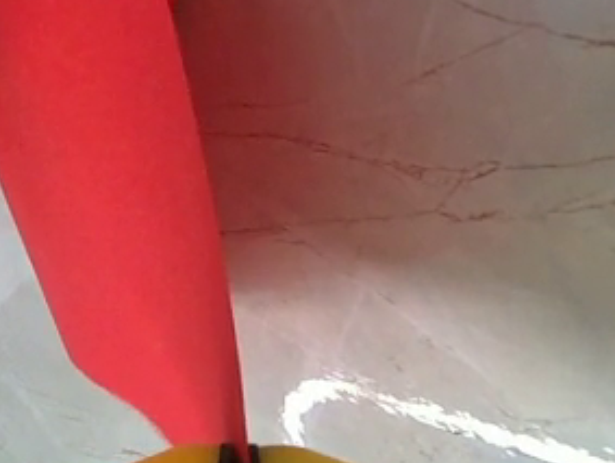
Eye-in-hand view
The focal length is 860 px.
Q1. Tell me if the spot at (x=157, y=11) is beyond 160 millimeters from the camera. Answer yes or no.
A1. no

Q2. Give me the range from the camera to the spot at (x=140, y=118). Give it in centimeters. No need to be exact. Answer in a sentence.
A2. The spot at (x=140, y=118) sits 12 centimeters from the camera.

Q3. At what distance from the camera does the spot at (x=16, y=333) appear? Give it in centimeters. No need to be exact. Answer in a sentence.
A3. Seen from the camera, the spot at (x=16, y=333) lies at a depth of 20 centimeters.

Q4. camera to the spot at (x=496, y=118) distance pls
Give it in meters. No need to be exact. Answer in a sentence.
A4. The spot at (x=496, y=118) has a depth from the camera of 0.09 meters.

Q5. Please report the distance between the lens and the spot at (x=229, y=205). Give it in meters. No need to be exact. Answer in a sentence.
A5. The spot at (x=229, y=205) lies at roughly 0.13 meters from the camera.

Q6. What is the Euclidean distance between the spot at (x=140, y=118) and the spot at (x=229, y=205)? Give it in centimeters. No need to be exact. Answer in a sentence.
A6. Between the spot at (x=140, y=118) and the spot at (x=229, y=205), the distance is 2 centimeters.

